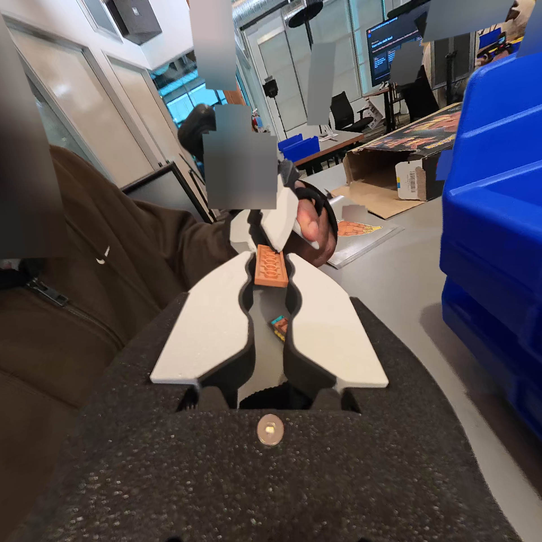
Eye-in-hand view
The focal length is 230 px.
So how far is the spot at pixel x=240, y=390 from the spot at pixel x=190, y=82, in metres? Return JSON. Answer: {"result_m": 5.99}
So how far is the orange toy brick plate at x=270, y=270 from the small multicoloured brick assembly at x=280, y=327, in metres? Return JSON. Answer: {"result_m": 0.14}
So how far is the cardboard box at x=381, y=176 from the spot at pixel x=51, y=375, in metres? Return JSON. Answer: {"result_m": 0.66}
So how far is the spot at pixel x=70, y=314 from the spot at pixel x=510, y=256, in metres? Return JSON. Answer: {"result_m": 0.33}
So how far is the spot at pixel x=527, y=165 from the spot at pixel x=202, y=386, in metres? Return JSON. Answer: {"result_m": 0.18}
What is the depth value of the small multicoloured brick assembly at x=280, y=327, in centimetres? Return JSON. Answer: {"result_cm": 25}
